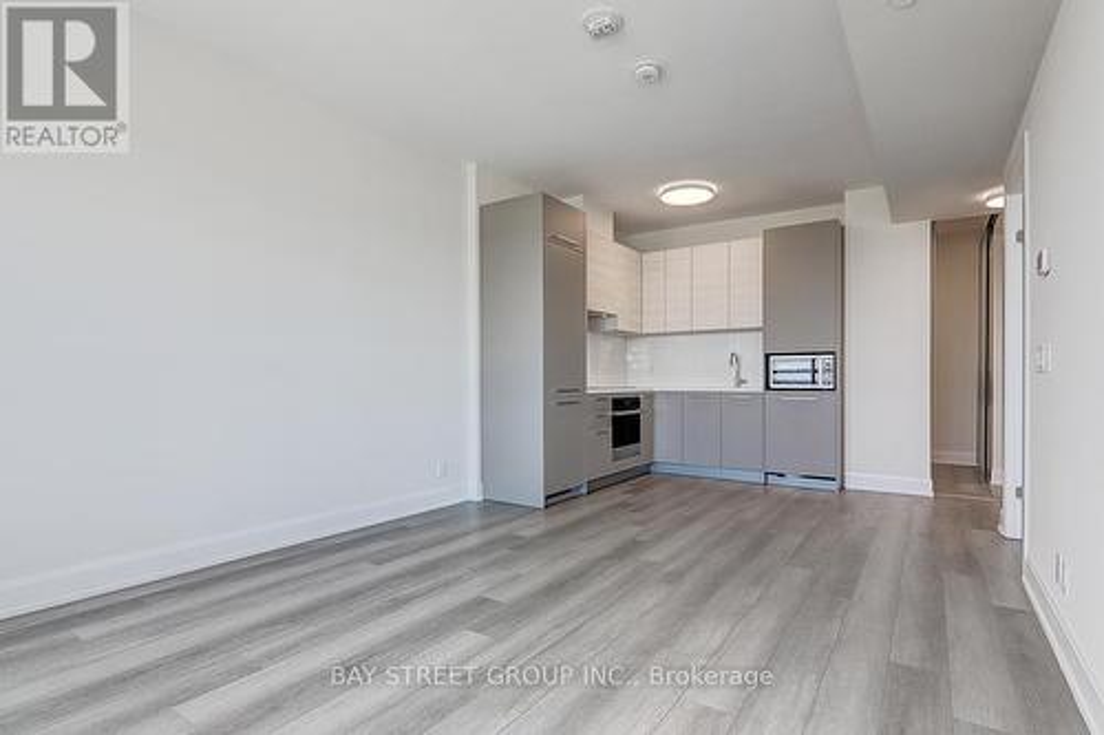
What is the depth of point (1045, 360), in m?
2.392
